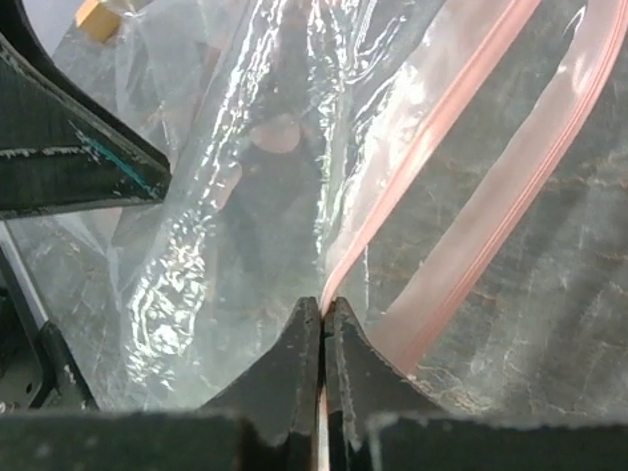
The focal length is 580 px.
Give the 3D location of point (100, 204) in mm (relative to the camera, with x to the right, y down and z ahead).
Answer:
(-85, -12, 233)

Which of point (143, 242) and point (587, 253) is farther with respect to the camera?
point (143, 242)

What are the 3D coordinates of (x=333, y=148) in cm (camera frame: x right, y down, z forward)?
(1.0, -4.3, 28.3)

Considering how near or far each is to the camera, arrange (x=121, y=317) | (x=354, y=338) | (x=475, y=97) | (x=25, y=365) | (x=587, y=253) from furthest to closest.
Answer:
1. (x=25, y=365)
2. (x=121, y=317)
3. (x=475, y=97)
4. (x=587, y=253)
5. (x=354, y=338)

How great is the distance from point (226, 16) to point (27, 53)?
7.14 inches

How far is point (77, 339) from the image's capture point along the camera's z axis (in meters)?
0.362

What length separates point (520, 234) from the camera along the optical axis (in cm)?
20.7

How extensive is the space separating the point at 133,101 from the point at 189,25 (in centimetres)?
6.8

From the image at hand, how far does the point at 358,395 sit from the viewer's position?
8.3 centimetres

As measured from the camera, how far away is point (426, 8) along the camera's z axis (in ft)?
0.901

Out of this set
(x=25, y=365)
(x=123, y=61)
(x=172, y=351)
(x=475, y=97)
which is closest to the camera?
(x=475, y=97)

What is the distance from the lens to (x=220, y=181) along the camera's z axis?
0.330 meters

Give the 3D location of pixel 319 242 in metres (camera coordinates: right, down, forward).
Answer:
(0.003, 0.004, 0.268)

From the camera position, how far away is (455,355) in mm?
206

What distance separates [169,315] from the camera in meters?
0.315

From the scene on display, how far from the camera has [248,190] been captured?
31.5cm

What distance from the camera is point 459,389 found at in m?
0.200

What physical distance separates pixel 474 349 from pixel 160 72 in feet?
1.032

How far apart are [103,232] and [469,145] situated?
0.258 metres

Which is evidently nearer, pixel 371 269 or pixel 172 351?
pixel 371 269

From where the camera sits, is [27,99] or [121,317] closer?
[27,99]

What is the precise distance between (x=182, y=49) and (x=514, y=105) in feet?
0.859

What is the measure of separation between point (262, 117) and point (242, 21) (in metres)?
0.085
